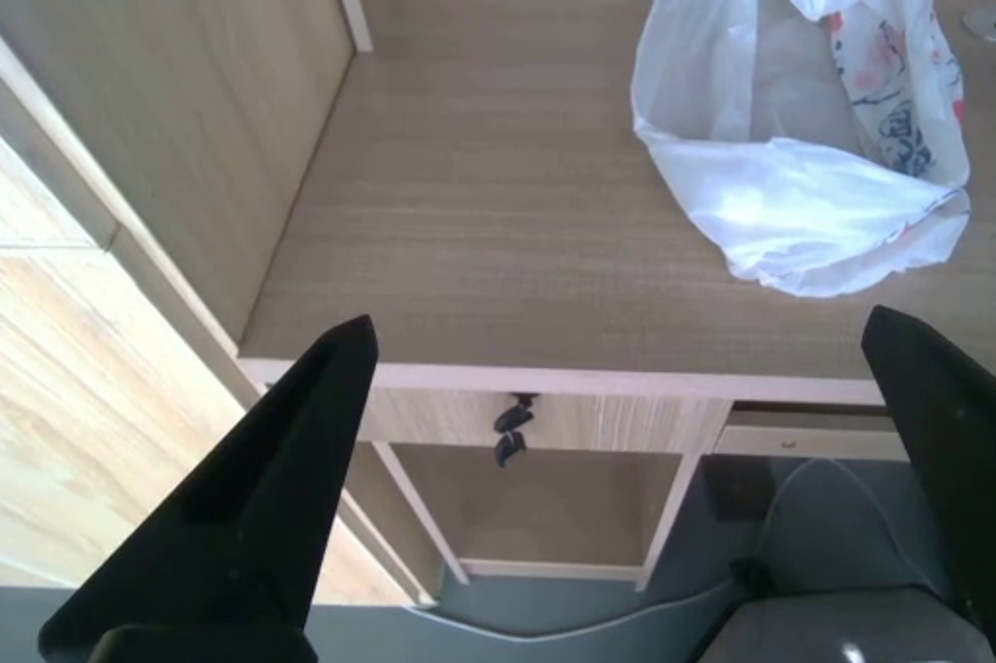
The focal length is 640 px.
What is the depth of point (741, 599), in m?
0.98
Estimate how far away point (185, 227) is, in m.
0.34
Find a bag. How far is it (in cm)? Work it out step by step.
Pixel: (791, 175)
Opposite edges: (646, 149), (965, 149)
Size in the image = 965 - 646 = 319 px
Physical size ≈ 20.2 cm
Depth = focal length * physical size / size in the image = 640 * 20.2 / 319 = 40.5 cm
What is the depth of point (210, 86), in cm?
35.2
